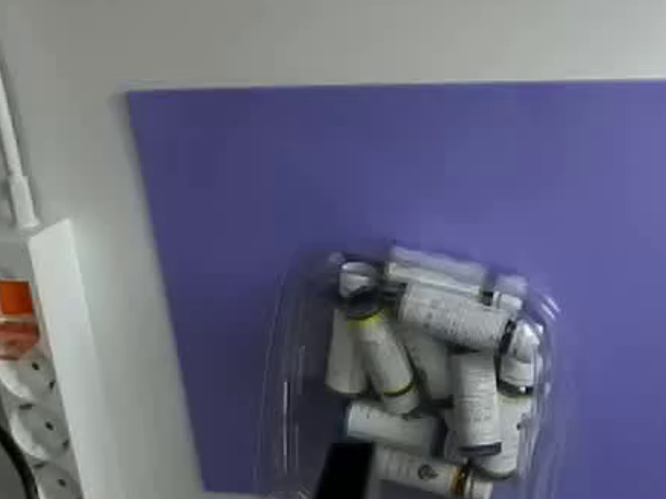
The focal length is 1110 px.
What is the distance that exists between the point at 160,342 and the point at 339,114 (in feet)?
0.63

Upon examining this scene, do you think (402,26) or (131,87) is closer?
(402,26)

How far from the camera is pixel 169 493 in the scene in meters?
0.74

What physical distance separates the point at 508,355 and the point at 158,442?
26.5 centimetres

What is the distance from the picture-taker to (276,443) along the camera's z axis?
0.70 m

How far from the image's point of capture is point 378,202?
0.62m

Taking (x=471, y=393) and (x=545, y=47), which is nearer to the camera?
(x=545, y=47)

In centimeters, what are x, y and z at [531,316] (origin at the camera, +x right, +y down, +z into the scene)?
(10.7, 3.6, 59.0)

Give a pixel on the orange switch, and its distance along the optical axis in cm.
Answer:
[14, 296], 68.0 cm

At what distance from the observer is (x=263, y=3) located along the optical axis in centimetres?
60.2

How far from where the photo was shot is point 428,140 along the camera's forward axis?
59.4cm

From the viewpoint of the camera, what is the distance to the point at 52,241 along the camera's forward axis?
0.68 m

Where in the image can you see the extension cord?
(90, 419)

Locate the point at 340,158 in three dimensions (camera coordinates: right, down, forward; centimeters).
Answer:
(0.5, -4.9, 61.6)

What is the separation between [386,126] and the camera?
60.1cm

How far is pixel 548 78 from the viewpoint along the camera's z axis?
1.843 ft

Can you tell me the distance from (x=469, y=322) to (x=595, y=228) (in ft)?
0.27

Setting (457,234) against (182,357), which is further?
(182,357)

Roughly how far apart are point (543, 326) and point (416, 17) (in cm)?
17.3
